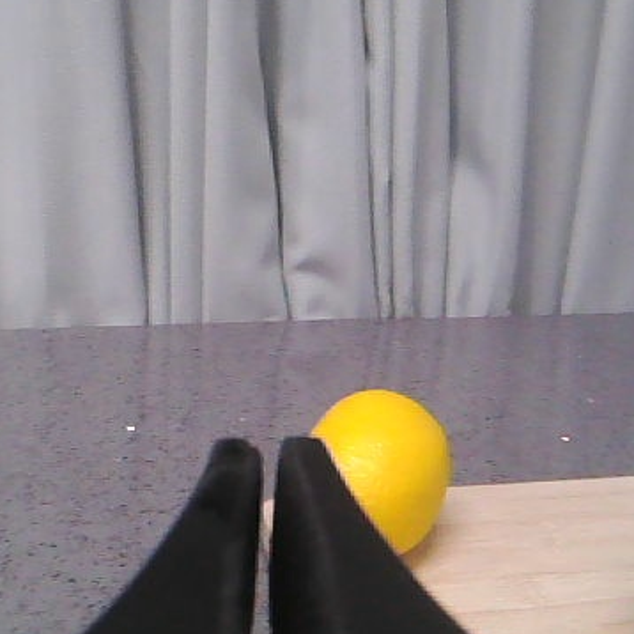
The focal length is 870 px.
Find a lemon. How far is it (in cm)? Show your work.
Pixel: (388, 447)
Endpoints: (352, 394), (436, 518)
Size in pixels = √((436 - 352)² + (518 - 394)²) = 150 px
Physical size ≈ 6.5 cm
Depth = focal length × physical size / size in pixels = 870 × 6.5 / 150 = 37.7 cm
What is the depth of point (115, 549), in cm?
43.0
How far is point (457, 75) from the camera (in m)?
0.77
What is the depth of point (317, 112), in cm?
73.7
